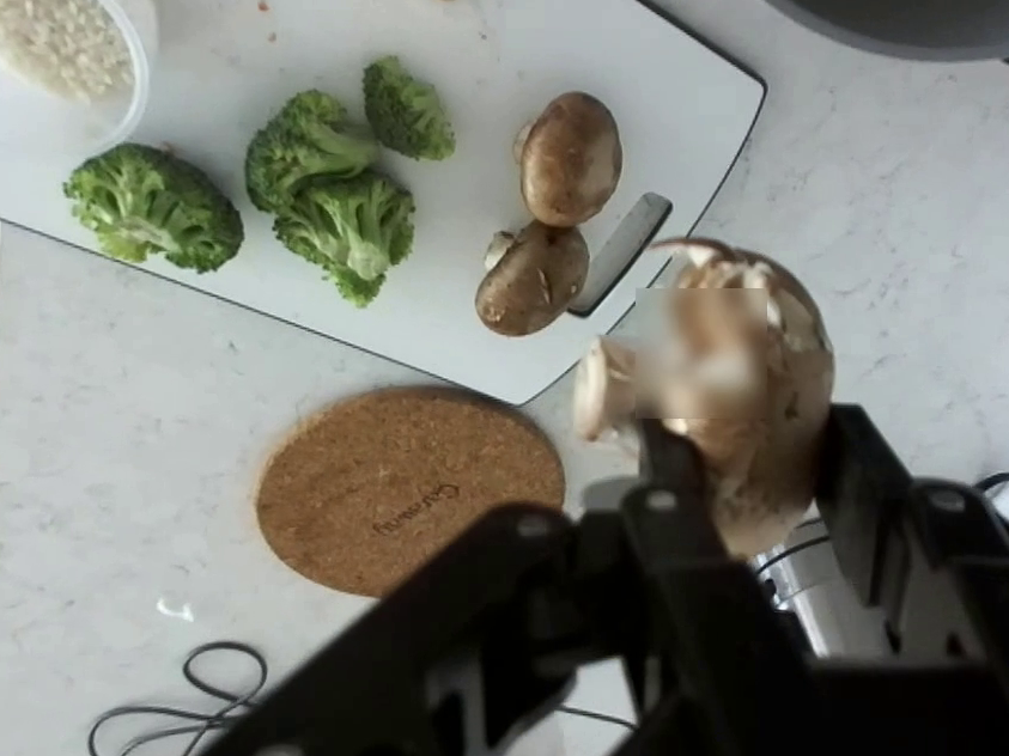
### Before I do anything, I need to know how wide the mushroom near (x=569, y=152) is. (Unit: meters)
Close to 0.04 m.

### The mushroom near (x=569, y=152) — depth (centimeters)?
35 cm from the camera.

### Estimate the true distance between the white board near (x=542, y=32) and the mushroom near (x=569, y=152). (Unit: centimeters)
Roughly 5 cm in a straight line.

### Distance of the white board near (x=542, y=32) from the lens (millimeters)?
Around 356 mm.

